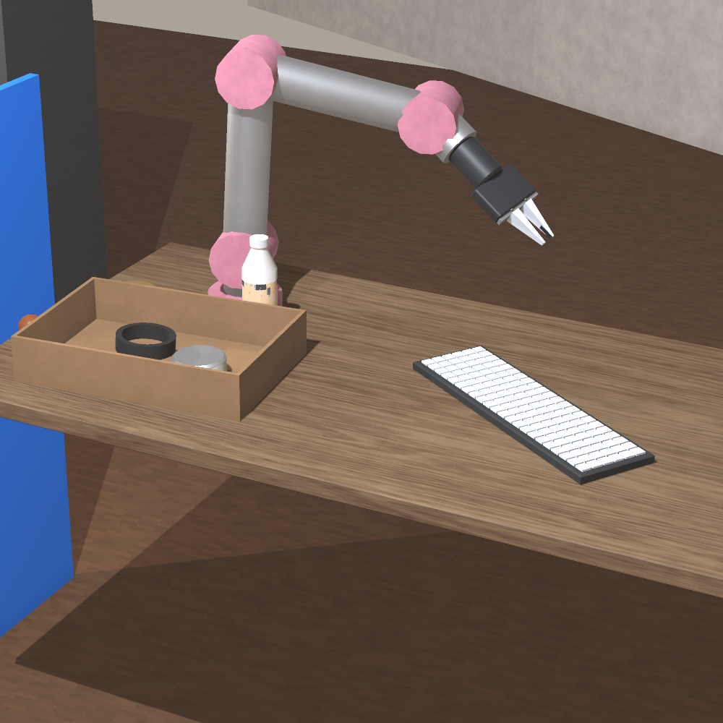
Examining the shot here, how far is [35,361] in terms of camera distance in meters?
2.725

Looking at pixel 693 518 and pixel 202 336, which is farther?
pixel 202 336

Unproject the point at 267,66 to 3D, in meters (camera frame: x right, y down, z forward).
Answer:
(-0.147, -0.459, 2.784)

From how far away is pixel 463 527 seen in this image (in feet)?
7.866

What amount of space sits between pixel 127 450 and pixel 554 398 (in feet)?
5.983

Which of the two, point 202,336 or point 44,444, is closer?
point 202,336

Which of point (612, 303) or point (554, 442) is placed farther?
point (612, 303)

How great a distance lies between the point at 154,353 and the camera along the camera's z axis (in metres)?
2.735

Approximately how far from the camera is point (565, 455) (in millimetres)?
2508

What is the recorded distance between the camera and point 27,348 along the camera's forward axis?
2.720 m

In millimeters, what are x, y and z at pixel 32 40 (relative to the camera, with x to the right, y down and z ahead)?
(-732, -715, 3977)

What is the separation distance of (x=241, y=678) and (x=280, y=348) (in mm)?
936

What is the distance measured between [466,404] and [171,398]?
441mm

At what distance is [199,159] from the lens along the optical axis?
20.593 feet

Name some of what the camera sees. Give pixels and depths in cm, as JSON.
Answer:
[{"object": "keyboard", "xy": [533, 414], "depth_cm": 262.5}]

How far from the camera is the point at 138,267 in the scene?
3.183m

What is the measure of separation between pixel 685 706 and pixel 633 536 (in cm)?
113.0

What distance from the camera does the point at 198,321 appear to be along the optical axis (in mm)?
2897
